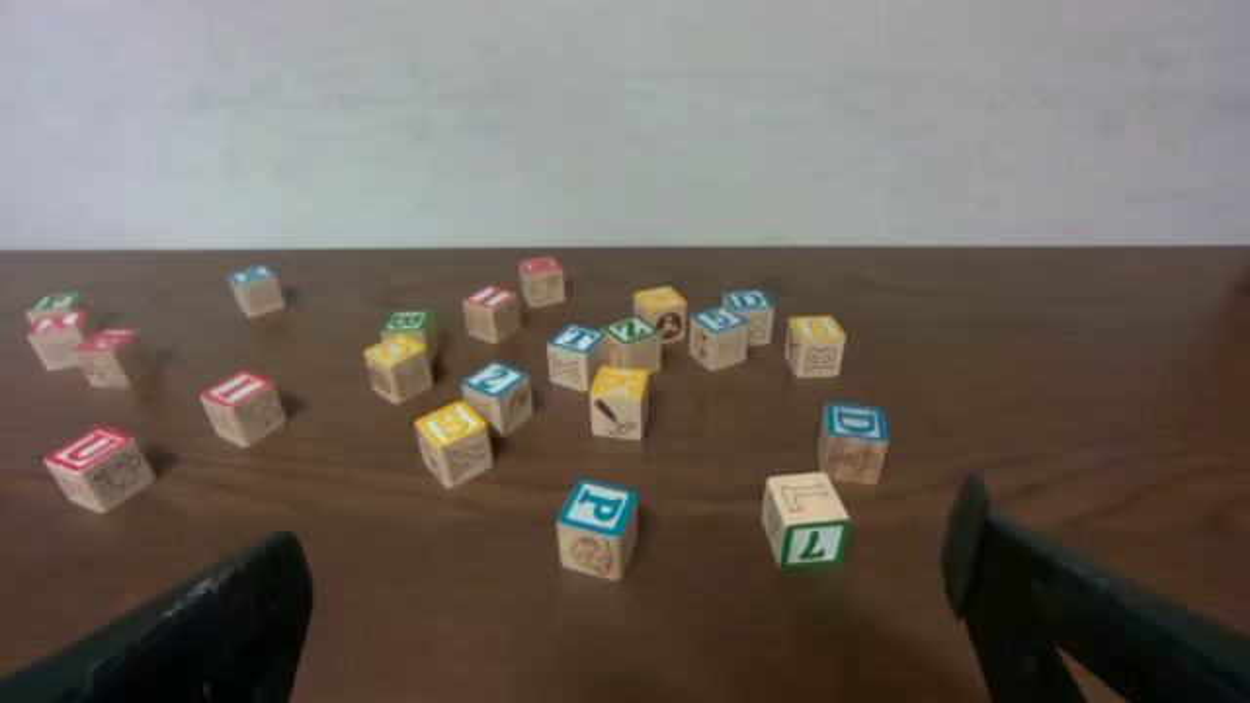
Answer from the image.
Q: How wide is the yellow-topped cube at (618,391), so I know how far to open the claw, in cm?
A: About 3.3 cm.
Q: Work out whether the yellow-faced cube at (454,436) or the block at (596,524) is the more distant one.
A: The yellow-faced cube.
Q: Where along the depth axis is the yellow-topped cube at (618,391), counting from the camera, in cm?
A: About 36.7 cm.
